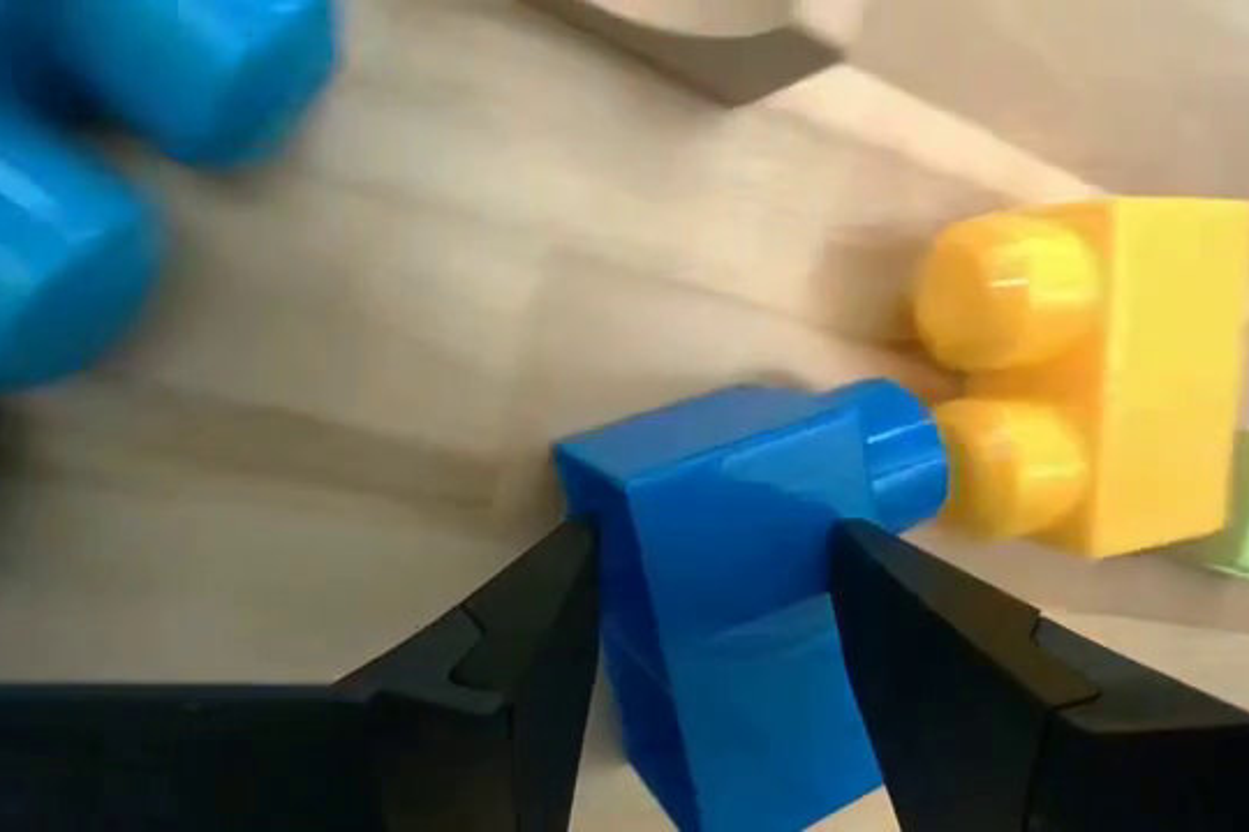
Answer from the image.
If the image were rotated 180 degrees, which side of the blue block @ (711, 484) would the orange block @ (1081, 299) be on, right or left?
Left.
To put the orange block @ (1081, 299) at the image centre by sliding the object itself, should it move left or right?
Left.
